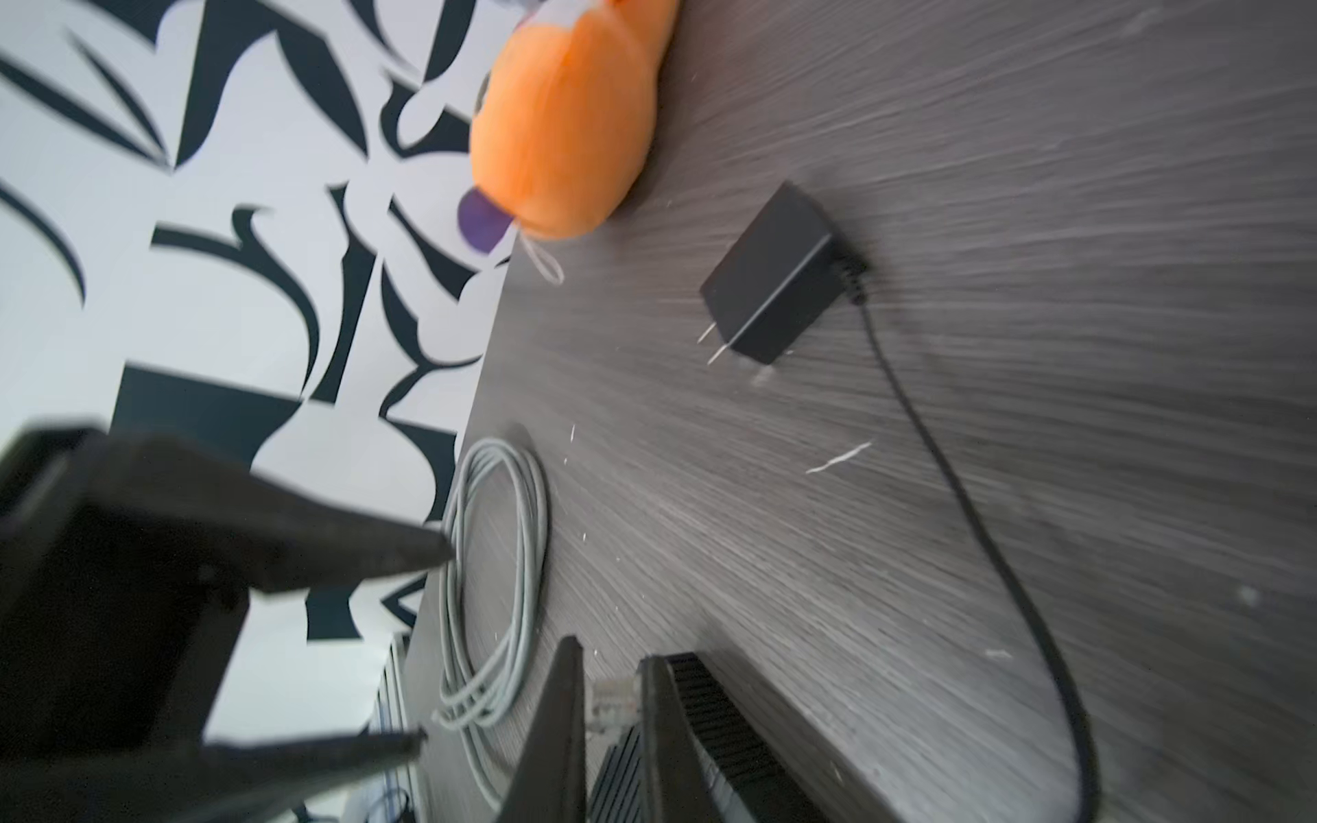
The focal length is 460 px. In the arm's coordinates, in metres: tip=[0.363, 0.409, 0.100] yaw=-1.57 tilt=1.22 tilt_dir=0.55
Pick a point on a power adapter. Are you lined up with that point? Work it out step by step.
Power adapter: at (789, 267)
Going straight down, the gripper lands at: (625, 678)
Offset right in the image ≈ 0.023 m
Offset up in the image ≈ 0.113 m
Image right, in the arm's axes = (cos(yaw), sin(yaw)) = (cos(-1.57), sin(-1.57)) = (0.001, -1.000)
Image up, in the arm's axes = (-sin(yaw), cos(yaw)) = (1.000, 0.001)
Move = offset right · image right + offset up · image up = 0.023 · (0.001, -1.000) + 0.113 · (1.000, 0.001) = (0.113, -0.023) m
New position = tip + move = (0.363, 0.409) + (0.113, -0.023) = (0.476, 0.386) m
Length of the move = √(0.113² + (-0.023)²) = 0.115 m
Lined up (within 0.02 m)? 0.115 ≥ 0.02, so no
